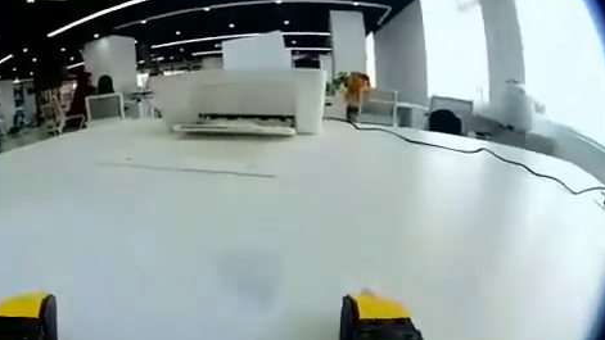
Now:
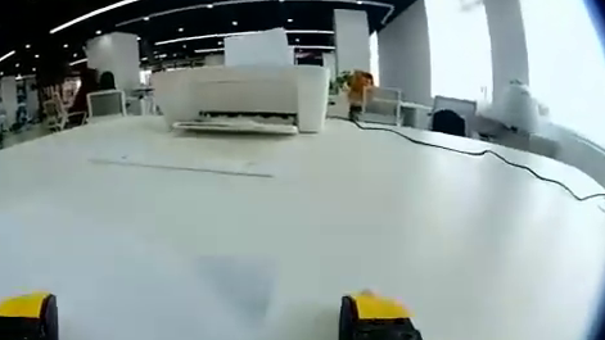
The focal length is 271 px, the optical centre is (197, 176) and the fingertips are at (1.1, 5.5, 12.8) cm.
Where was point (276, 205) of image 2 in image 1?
[279, 203]
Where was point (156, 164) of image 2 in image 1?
[158, 166]
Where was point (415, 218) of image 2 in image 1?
[411, 213]
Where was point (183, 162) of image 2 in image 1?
[184, 164]
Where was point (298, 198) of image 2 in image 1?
[299, 195]
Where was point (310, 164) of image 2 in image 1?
[309, 165]
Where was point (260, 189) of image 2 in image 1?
[260, 189]
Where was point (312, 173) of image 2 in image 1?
[311, 173]
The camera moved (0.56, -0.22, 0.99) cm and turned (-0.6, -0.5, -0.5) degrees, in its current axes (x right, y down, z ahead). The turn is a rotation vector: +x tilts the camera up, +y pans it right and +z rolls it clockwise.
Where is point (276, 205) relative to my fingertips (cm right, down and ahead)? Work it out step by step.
In image 1: (279, 203)
Lens distortion: small
Without the rotation = (279, 203) rotated by (0.6, 0.5, 0.5) degrees = (281, 201)
Shift in x = 281 − 276 = 5 px, too small to triangulate
Depth ≈ 23.0 cm
Right of the camera ≈ 7.0 cm
Down from the camera ≈ 2.6 cm
Offset = (right, down, depth) − fingertips = (7.0, 2.6, 23.0) − (1.1, 5.5, 12.8) = (5.9, -2.9, 10.2) cm
Between the fingers? no
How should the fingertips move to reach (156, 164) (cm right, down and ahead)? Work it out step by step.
In image 1: (158, 166)
Lens distortion: small
Without the rotation = (158, 166) rotated by (0.6, 0.5, 0.5) degrees = (160, 163)
Shift in x = 160 − 156 = 4 px, too small to triangulate
Depth ≈ 37.7 cm
Right of the camera = (x − centre x) × depth / focal length = (156 − 197) × 37.7 / 271 = -5.7 cm
Down from the camera = (y − centre y) × depth / focal length = (164 − 176) × 37.7 / 271 = -1.7 cm
Offset = (right, down, depth) − fingertips = (-5.7, -1.7, 37.7) − (1.1, 5.5, 12.8) = (-6.8, -7.2, 24.9) cm
Between the fingers? no
